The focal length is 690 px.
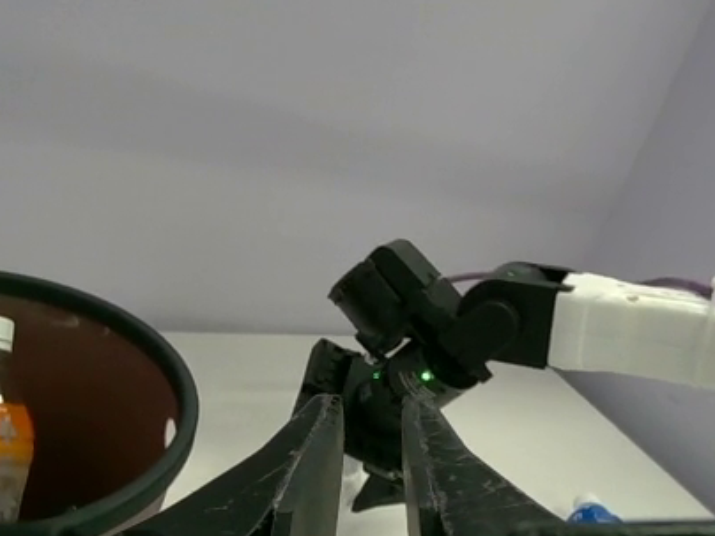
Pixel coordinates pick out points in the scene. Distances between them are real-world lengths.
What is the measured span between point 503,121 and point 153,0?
0.460 metres

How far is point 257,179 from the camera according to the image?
0.818 meters

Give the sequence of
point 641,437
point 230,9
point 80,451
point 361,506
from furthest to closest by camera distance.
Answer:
1. point 641,437
2. point 230,9
3. point 361,506
4. point 80,451

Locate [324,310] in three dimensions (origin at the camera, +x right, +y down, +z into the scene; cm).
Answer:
(-4.4, 5.9, 95.2)

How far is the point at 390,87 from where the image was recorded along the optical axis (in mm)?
835

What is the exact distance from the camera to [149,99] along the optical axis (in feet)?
2.380

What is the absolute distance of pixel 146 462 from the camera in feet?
1.098

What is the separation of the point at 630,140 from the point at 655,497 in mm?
530

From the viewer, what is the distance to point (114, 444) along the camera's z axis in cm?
35.5

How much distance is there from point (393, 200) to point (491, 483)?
0.833 m

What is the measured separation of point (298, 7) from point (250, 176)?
0.188m

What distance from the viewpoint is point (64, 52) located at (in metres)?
0.673

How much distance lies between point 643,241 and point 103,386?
88.5 centimetres

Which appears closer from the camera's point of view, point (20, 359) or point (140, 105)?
point (20, 359)

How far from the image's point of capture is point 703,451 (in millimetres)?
916

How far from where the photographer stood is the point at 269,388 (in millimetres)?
799

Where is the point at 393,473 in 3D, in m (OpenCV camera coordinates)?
(0.030, 0.166, 0.548)

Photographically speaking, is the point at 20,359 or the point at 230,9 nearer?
the point at 20,359

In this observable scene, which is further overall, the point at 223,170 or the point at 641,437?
the point at 641,437

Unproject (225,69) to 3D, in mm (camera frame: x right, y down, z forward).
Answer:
(-135, -203, 744)

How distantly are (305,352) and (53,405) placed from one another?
0.540 metres

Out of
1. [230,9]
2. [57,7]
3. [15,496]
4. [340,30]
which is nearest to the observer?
[15,496]

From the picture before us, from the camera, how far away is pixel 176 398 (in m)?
0.338
